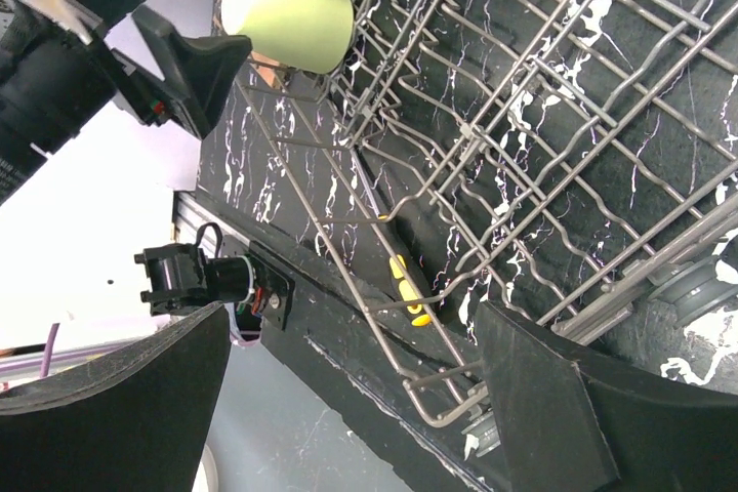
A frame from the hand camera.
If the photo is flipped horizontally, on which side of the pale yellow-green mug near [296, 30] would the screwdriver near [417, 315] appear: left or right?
left

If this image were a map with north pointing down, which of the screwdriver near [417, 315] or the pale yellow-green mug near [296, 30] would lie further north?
the screwdriver

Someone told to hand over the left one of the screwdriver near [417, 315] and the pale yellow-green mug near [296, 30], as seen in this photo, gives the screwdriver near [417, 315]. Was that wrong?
yes

